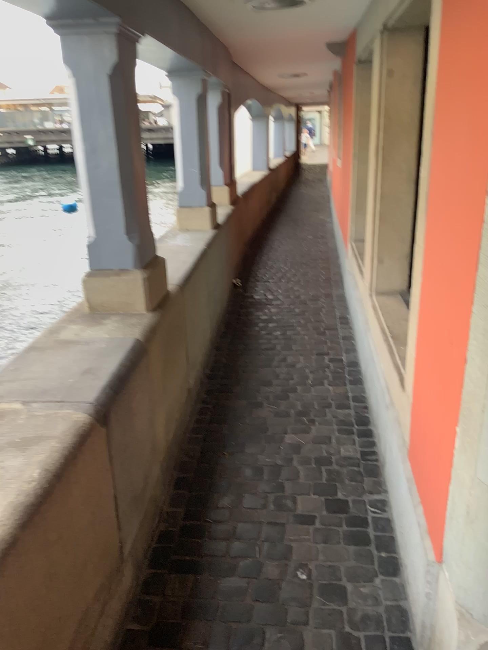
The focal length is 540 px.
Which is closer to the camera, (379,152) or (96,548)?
(96,548)

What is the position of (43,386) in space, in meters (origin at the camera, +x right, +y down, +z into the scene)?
(-0.62, 0.21, 1.67)

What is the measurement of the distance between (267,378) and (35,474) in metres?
2.15

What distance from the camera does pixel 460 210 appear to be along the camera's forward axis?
1325mm

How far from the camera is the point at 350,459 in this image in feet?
8.09

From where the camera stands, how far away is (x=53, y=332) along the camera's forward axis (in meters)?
2.11

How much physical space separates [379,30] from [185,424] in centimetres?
228

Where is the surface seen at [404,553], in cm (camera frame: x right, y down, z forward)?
(51, 75, 172)

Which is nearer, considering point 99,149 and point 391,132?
point 99,149

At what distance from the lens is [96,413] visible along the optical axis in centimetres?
156

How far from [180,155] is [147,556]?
2.88 metres

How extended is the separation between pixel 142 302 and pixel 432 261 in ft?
4.09

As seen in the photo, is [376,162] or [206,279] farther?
[206,279]

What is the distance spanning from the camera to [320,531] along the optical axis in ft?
6.73

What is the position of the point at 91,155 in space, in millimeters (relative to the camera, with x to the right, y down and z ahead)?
(-601, -647, 2139)

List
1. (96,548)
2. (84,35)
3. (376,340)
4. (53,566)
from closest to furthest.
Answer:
1. (53,566)
2. (96,548)
3. (84,35)
4. (376,340)

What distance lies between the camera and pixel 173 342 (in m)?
2.58

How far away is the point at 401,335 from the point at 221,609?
1338mm

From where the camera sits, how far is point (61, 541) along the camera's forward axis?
1292 mm

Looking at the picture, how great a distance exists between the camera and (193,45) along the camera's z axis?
3.12 m

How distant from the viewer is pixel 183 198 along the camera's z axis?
13.3 ft

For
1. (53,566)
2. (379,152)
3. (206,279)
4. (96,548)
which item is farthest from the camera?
(206,279)

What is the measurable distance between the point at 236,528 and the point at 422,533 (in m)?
0.77
